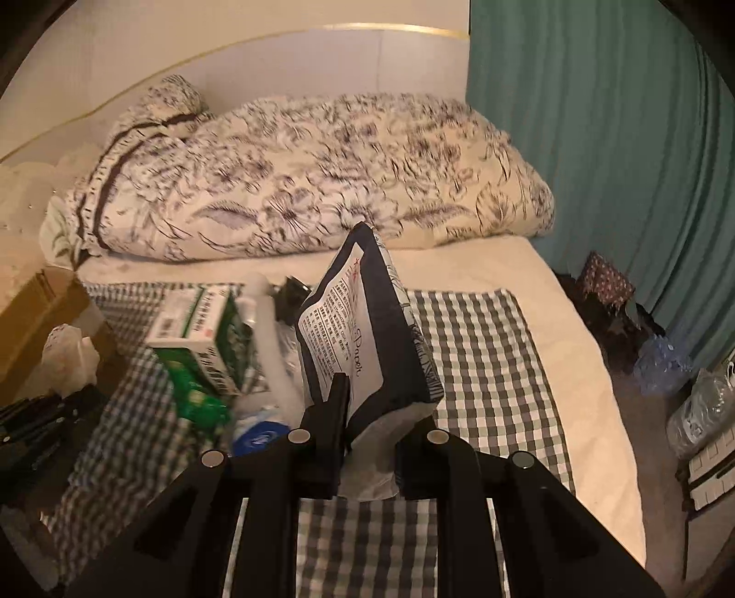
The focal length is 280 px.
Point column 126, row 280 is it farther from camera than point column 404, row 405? yes
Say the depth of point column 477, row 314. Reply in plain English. Approximately 34.7 cm.
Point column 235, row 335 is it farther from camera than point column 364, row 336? yes
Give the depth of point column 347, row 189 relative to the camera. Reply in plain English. Maybe 42.8 cm.
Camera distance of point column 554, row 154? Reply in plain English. It's roughly 91.6 cm from the lens.
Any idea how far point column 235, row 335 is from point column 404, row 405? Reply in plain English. About 24.8 cm, straight-line.
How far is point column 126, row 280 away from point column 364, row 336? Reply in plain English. Straight line: 61.4 cm.
